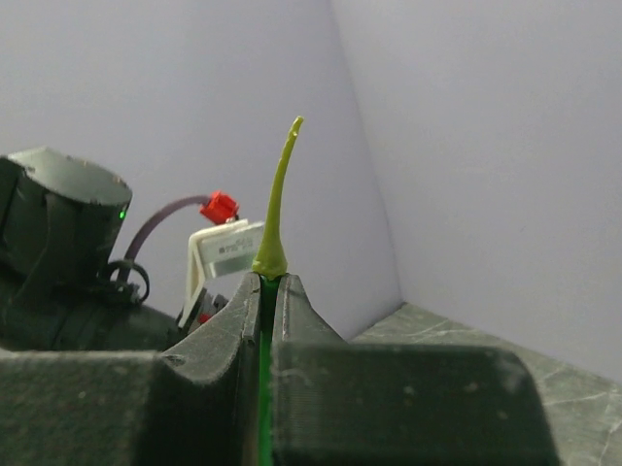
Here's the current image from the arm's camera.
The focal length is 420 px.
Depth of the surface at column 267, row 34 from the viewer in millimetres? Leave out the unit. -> 728
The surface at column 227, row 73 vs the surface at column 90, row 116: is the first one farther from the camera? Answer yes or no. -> Yes.
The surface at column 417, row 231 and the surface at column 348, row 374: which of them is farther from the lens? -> surface at column 417, row 231
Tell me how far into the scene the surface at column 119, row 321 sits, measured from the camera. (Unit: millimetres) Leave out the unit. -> 242
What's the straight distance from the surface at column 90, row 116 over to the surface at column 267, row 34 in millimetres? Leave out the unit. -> 329
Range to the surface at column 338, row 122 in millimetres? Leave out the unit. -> 829
